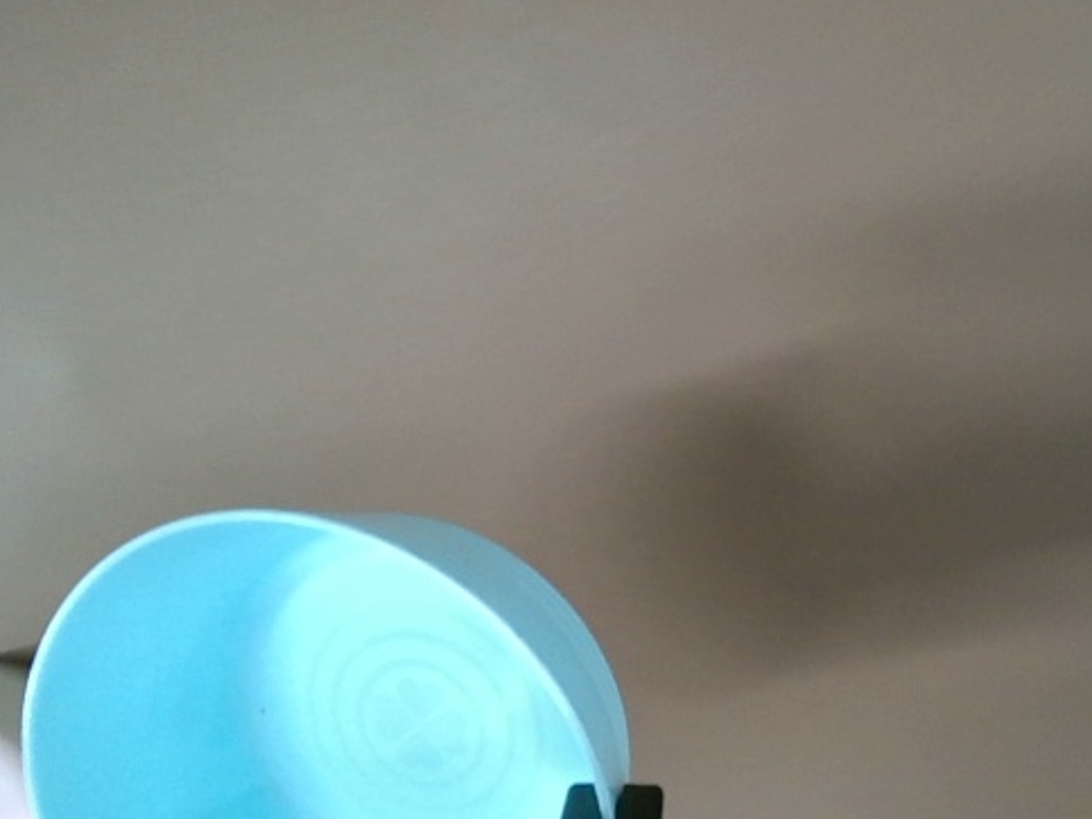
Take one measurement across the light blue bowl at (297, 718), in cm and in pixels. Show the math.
Actual size ≈ 10.9 cm
Edge pixels: (30, 791), (599, 654)
Size in pixels = √((599 − 30)² + (791 − 654)²) = 585 px
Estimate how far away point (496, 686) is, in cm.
19.5
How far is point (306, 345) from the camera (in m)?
0.333
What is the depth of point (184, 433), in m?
0.354
